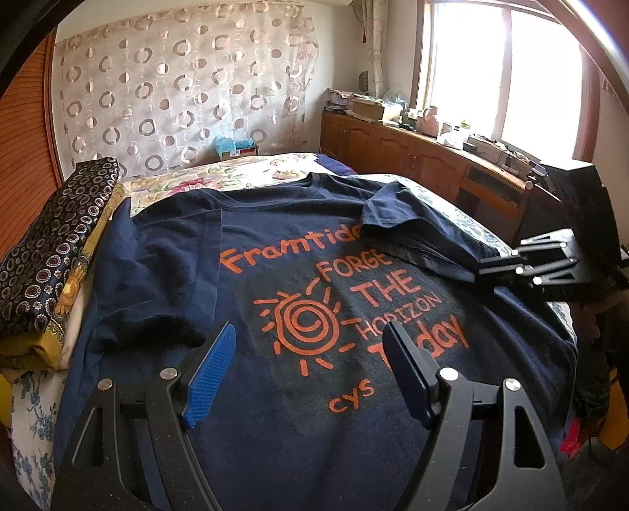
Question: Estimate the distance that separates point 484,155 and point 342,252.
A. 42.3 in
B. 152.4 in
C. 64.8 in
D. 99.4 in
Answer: C

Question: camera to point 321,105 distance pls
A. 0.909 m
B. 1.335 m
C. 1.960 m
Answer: C

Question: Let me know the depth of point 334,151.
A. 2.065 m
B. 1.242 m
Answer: A

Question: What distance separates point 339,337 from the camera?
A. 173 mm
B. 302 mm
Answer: A

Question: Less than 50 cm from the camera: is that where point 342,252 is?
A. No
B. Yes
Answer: B

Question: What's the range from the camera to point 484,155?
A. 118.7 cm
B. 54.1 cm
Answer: A

